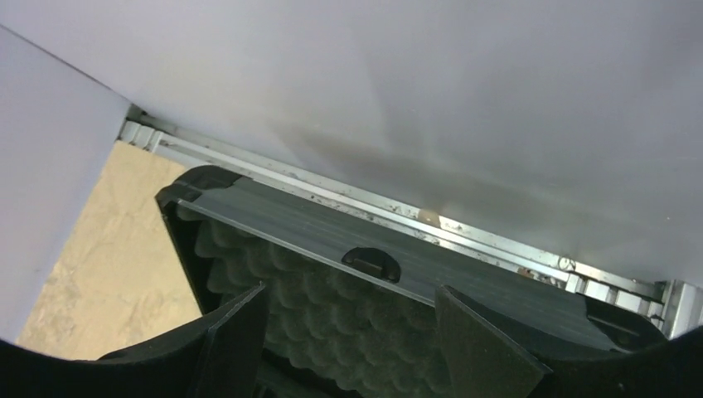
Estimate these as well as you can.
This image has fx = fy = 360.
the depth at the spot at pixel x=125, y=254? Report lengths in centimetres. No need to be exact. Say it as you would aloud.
Forty-nine centimetres
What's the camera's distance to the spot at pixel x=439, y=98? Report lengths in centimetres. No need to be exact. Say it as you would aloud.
Twenty centimetres
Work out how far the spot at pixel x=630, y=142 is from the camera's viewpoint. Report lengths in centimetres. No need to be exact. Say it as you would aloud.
Seventeen centimetres
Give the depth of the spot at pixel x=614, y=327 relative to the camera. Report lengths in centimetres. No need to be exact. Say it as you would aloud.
Eighteen centimetres
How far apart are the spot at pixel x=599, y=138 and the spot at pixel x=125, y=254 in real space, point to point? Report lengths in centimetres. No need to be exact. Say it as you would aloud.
Fifty-five centimetres
